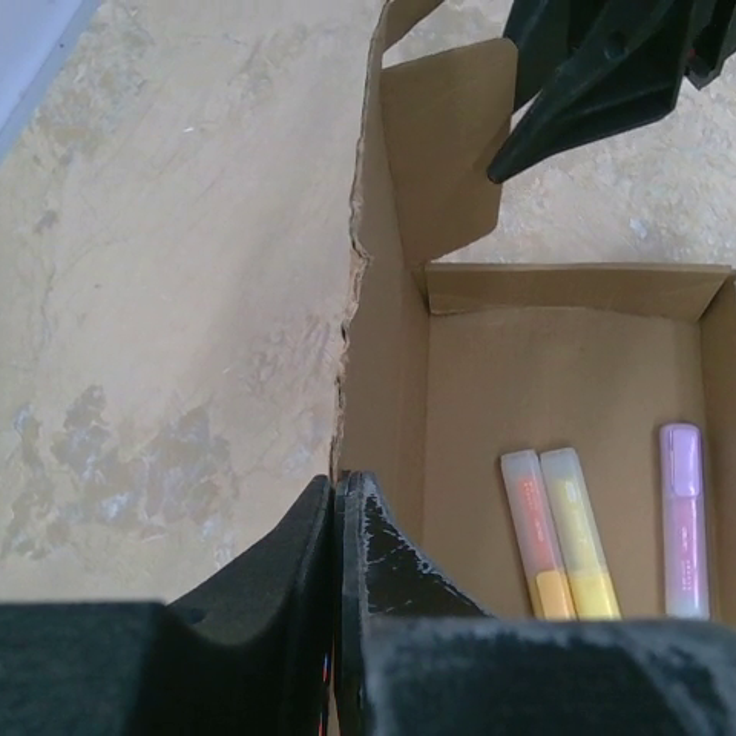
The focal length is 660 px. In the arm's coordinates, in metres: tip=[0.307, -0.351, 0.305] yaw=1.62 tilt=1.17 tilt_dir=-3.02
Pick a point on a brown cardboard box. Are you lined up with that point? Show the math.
Brown cardboard box: pixel (512, 356)
Where the gripper would land if lowered vertically: (440, 551)
Error right in the image ≈ 0.052 m
Error up in the image ≈ 0.127 m
Image right, in the arm's axes = (cos(yaw), sin(yaw)) = (cos(1.62), sin(1.62)) = (-0.049, 0.999)
Image up, in the arm's axes = (-sin(yaw), cos(yaw)) = (-0.999, -0.049)
Move = error right × image right + error up × image up = 0.052 × (-0.049, 0.999) + 0.127 × (-0.999, -0.049) = (-0.129, 0.046) m
Goal = tip + move = (0.307, -0.351) + (-0.129, 0.046) = (0.178, -0.305) m
Distance to move = √((-0.129)² + 0.046²) = 0.137 m
Lined up (within 0.02 m)? 0.137 ≥ 0.02, so no
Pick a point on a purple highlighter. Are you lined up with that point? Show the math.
Purple highlighter: pixel (680, 436)
Where the gripper would land if lowered vertically: (440, 551)
Error right in the image ≈ 0.149 m
Error up in the image ≈ 0.067 m
Image right, in the arm's axes = (cos(yaw), sin(yaw)) = (cos(1.62), sin(1.62)) = (-0.049, 0.999)
Image up, in the arm's axes = (-sin(yaw), cos(yaw)) = (-0.999, -0.049)
Move = error right × image right + error up × image up = 0.149 × (-0.049, 0.999) + 0.067 × (-0.999, -0.049) = (-0.074, 0.146) m
Goal = tip + move = (0.307, -0.351) + (-0.074, 0.146) = (0.233, -0.205) m
Distance to move = √((-0.074)² + 0.146²) = 0.164 m
Lined up (within 0.02 m)? 0.164 ≥ 0.02, so no
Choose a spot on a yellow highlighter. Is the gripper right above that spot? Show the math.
Yellow highlighter: pixel (563, 471)
Where the gripper would land if lowered vertically: (440, 551)
Error right in the image ≈ 0.078 m
Error up in the image ≈ 0.047 m
Image right, in the arm's axes = (cos(yaw), sin(yaw)) = (cos(1.62), sin(1.62)) = (-0.049, 0.999)
Image up, in the arm's axes = (-sin(yaw), cos(yaw)) = (-0.999, -0.049)
Move = error right × image right + error up × image up = 0.078 × (-0.049, 0.999) + 0.047 × (-0.999, -0.049) = (-0.051, 0.076) m
Goal = tip + move = (0.307, -0.351) + (-0.051, 0.076) = (0.256, -0.275) m
Distance to move = √((-0.051)² + 0.076²) = 0.092 m
Lined up (within 0.02 m)? 0.092 ≥ 0.02, so no
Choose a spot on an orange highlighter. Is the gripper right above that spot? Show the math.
Orange highlighter: pixel (522, 474)
Where the gripper would land if lowered vertically: (440, 551)
Error right in the image ≈ 0.053 m
Error up in the image ≈ 0.046 m
Image right, in the arm's axes = (cos(yaw), sin(yaw)) = (cos(1.62), sin(1.62)) = (-0.049, 0.999)
Image up, in the arm's axes = (-sin(yaw), cos(yaw)) = (-0.999, -0.049)
Move = error right × image right + error up × image up = 0.053 × (-0.049, 0.999) + 0.046 × (-0.999, -0.049) = (-0.049, 0.051) m
Goal = tip + move = (0.307, -0.351) + (-0.049, 0.051) = (0.258, -0.300) m
Distance to move = √((-0.049)² + 0.051²) = 0.071 m
Lined up (within 0.02 m)? 0.071 ≥ 0.02, so no
